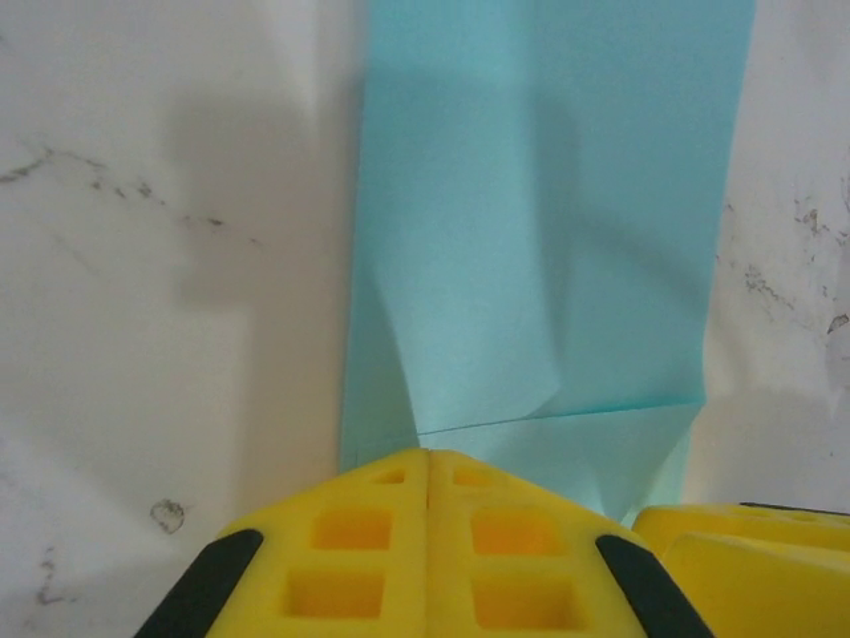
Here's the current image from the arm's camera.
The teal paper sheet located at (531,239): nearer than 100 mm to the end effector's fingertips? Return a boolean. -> True
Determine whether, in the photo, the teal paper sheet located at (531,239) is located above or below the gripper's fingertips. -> Above
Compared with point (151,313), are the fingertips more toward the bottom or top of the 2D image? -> Bottom
